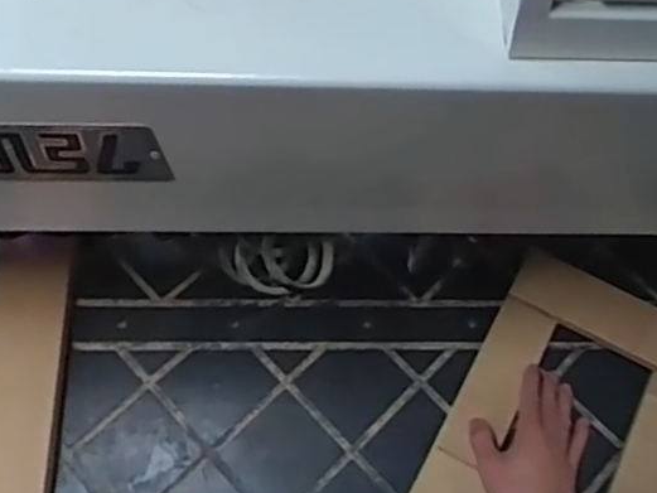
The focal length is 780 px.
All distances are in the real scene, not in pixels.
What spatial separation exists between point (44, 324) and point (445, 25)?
1.960ft

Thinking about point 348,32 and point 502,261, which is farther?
point 502,261

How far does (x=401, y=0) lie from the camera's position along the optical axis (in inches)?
17.30

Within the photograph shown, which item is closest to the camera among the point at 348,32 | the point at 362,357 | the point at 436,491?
the point at 348,32

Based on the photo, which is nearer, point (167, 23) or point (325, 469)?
point (167, 23)

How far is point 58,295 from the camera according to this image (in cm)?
87.4

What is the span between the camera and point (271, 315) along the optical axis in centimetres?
86.6

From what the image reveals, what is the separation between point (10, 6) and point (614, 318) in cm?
64.9

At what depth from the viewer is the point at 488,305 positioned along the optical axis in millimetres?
855

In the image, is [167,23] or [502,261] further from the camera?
[502,261]

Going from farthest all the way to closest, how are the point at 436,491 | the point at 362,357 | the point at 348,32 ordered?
the point at 362,357
the point at 436,491
the point at 348,32

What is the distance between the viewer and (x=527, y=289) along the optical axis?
2.726ft

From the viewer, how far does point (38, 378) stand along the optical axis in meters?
0.843

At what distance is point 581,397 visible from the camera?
0.820 metres

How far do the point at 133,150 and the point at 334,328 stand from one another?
0.423 m

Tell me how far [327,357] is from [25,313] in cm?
31.9

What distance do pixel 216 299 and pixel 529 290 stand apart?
34.3 centimetres

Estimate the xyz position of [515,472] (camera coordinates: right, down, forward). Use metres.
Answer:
(0.175, 0.209, 0.720)

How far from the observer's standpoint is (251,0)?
1.458ft

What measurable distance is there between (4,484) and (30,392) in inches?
3.46

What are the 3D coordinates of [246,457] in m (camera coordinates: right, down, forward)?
(-0.079, 0.211, 0.816)

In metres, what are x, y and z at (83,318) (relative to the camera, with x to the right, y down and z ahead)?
(-0.256, 0.075, 0.875)

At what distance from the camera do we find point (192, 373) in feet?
2.789
